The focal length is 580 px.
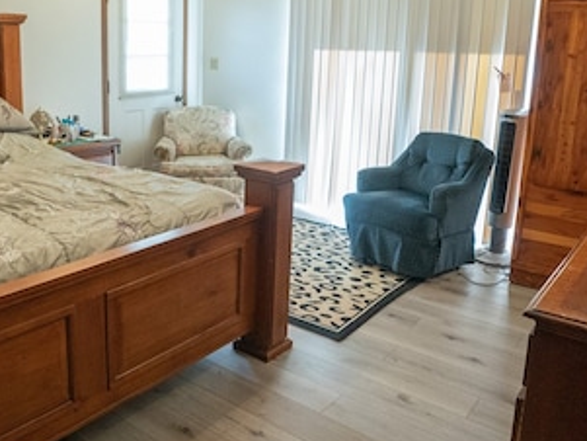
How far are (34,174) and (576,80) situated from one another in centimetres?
291

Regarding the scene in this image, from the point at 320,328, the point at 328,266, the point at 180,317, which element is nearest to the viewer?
the point at 180,317

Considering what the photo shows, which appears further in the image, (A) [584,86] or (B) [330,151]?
(B) [330,151]

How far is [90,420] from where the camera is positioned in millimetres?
2031

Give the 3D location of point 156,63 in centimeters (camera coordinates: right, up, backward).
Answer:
(-120, 138, -491)

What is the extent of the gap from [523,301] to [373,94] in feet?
6.17

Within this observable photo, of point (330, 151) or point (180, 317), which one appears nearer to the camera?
point (180, 317)

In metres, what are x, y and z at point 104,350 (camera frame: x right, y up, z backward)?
(-0.67, -0.46, -2.03)

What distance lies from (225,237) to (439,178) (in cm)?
202

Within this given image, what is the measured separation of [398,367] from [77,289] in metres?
1.57

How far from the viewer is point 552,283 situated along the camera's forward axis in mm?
1638

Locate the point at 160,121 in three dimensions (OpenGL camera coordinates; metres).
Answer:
(-1.19, 0.88, -5.04)

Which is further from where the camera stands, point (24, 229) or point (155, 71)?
point (155, 71)

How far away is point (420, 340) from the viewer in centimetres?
309

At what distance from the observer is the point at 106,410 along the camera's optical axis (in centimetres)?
210

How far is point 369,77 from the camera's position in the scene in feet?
15.3

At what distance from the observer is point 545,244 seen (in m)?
3.72

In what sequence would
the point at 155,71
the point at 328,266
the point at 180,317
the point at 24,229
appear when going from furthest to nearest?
the point at 155,71, the point at 328,266, the point at 180,317, the point at 24,229

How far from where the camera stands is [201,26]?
533cm

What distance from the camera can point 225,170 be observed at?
4.54m

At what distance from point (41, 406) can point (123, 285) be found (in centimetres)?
47

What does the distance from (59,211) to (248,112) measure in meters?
3.37

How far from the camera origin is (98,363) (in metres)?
2.02
